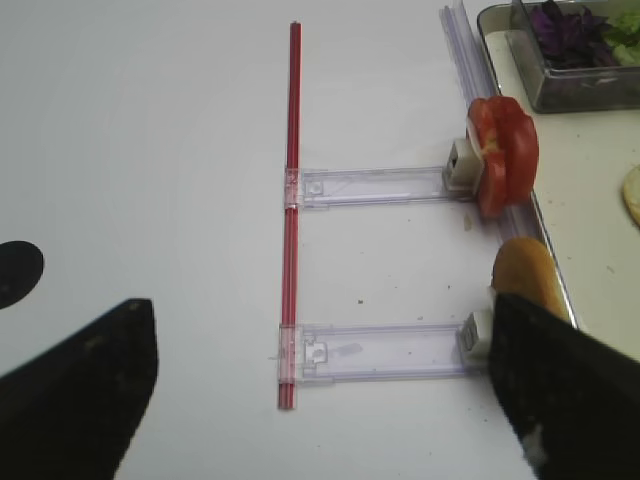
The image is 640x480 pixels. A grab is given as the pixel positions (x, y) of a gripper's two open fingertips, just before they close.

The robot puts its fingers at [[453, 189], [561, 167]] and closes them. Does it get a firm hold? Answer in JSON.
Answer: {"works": true}

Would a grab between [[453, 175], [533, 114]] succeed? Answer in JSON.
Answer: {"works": true}

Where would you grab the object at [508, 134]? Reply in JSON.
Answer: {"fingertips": [[449, 133], [549, 183]]}

